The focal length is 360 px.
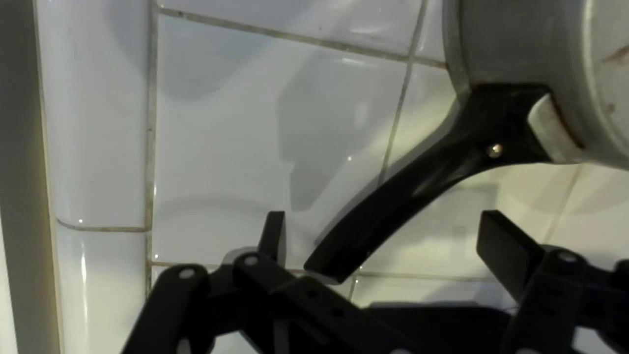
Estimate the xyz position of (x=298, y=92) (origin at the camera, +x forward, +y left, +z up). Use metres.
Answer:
(0.152, 0.008, 0.037)

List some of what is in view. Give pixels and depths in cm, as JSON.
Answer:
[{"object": "pale tiled worktop", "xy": [216, 147], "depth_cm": 15.3}, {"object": "curved black handle", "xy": [413, 194], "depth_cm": 15.3}]

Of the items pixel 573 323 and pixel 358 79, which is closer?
pixel 573 323

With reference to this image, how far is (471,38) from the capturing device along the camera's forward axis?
0.494 ft

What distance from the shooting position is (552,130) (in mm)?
129

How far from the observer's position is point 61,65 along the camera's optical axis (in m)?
0.13

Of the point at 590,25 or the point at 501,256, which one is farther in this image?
the point at 501,256

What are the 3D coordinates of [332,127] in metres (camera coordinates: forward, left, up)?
(0.160, -0.007, 0.023)

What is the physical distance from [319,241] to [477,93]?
0.325ft

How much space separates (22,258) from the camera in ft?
0.73

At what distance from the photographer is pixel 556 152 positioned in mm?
133

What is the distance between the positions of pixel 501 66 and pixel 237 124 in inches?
4.24

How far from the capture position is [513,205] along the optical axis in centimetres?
19.6

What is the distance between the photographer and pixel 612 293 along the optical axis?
0.11 m

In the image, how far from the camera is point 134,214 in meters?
0.16

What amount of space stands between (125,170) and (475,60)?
154 millimetres

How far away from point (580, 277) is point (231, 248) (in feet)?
0.45

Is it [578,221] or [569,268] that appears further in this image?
[578,221]
